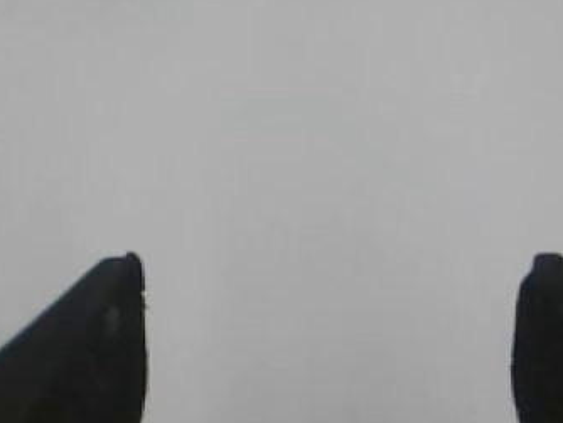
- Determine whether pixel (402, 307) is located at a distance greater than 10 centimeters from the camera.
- Yes.
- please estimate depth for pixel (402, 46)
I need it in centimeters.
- About 40.8 centimeters.
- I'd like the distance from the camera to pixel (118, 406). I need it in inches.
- About 4.3 inches.
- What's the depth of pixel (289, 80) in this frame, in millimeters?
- About 400 millimeters.
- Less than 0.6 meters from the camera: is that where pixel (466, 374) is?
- Yes.
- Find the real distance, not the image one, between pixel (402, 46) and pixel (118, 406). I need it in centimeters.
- About 32.7 centimeters.
